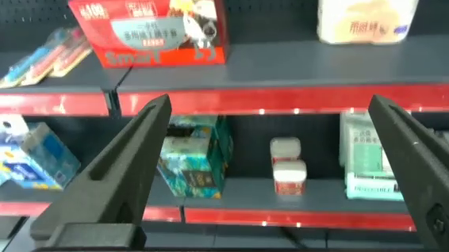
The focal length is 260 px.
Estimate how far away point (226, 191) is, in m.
0.779
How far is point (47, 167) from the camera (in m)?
0.821
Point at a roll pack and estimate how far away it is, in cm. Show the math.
Location: (371, 6)
Edges: (318, 5), (417, 5)
Size in pixels = 417 - 318 = 99 px
Actual size ≈ 15.7 cm
Distance = focal length * actual size / size in pixels = 260 * 15.7 / 99 = 41.2 cm
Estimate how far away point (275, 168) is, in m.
0.703
